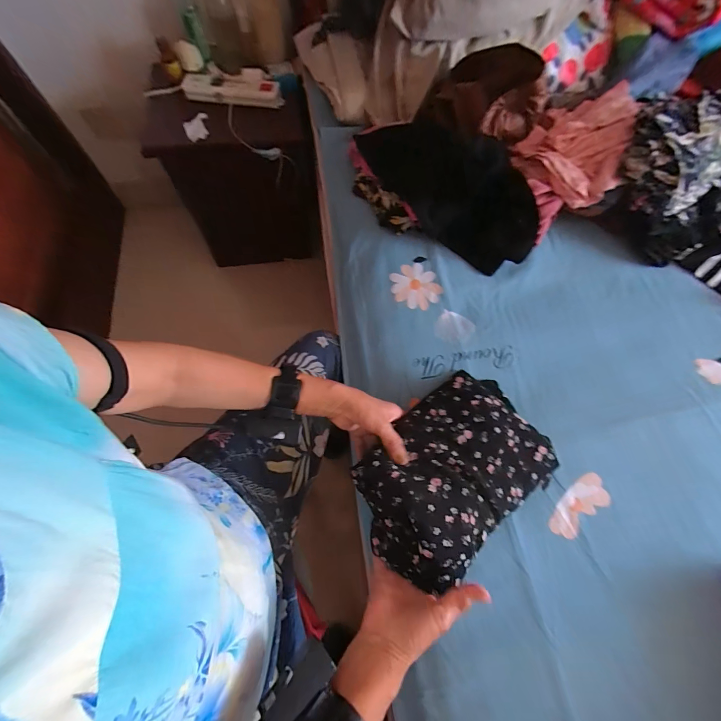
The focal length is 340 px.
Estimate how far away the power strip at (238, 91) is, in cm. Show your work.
Endpoints: (180, 86), (282, 95)
Real size ≈ 26.7 cm
Size in the image = √((282 - 180)² + (95 - 86)²) = 102 px
Distance = focal length · real size / size in the image = 340 · 26.7 / 102 = 89.0 cm
